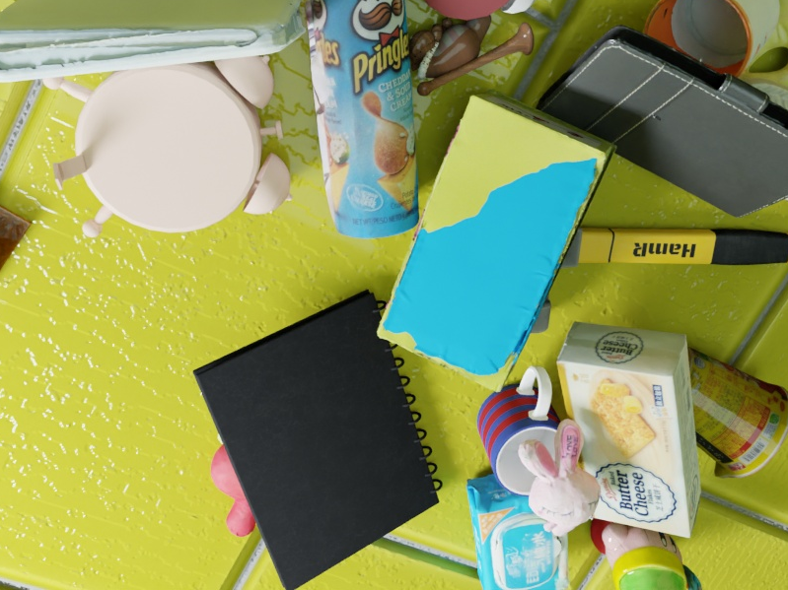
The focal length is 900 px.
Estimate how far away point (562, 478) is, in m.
0.763
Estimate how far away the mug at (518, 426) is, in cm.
83.1
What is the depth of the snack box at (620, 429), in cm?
82.2
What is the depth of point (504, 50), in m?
0.697
